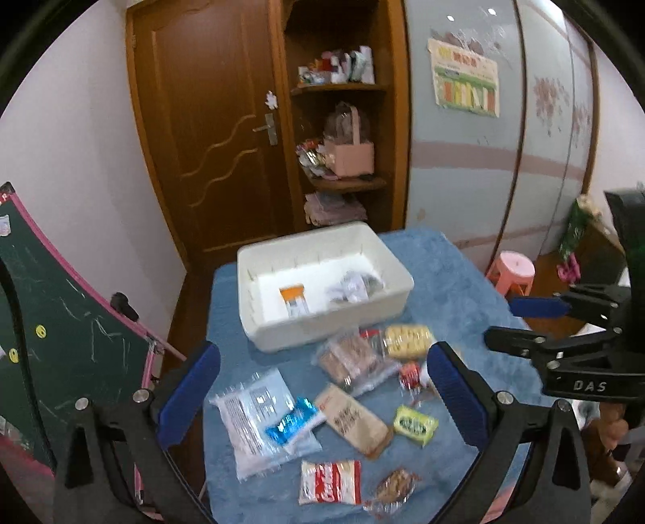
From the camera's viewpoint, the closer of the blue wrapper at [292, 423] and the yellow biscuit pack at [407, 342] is the blue wrapper.
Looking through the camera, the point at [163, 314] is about 121 cm away.
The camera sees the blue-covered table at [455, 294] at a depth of 51 cm.
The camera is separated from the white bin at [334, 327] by 46 cm.
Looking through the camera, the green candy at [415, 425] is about 30 cm away.
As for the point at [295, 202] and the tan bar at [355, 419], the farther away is the point at [295, 202].
